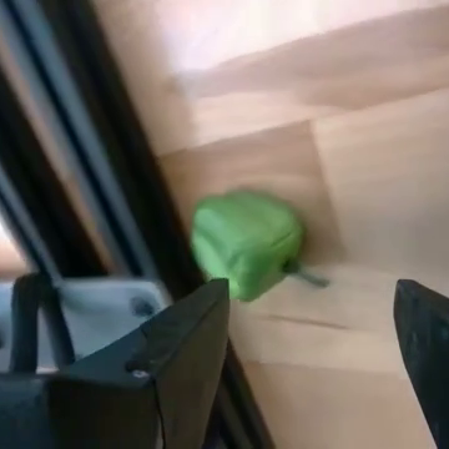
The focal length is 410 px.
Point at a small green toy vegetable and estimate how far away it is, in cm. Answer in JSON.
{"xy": [248, 243], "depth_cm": 13.1}
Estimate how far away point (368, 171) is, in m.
0.12
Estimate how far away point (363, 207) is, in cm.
13.1
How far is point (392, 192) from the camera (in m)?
0.12
